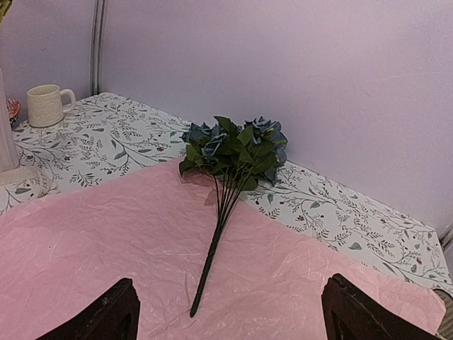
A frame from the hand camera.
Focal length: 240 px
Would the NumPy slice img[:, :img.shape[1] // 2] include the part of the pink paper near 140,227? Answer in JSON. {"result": "yes"}
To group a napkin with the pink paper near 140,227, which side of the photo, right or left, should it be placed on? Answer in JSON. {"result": "left"}
